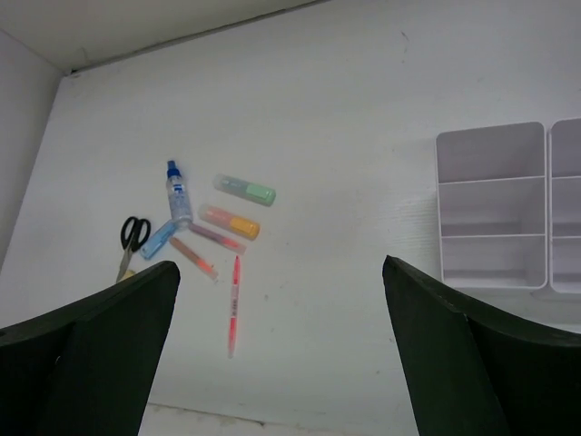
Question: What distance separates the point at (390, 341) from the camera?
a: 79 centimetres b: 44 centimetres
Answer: b: 44 centimetres

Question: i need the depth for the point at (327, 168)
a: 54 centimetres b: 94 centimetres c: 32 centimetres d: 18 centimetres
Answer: a: 54 centimetres

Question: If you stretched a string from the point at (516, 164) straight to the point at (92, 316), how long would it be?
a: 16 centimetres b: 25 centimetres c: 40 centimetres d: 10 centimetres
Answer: c: 40 centimetres

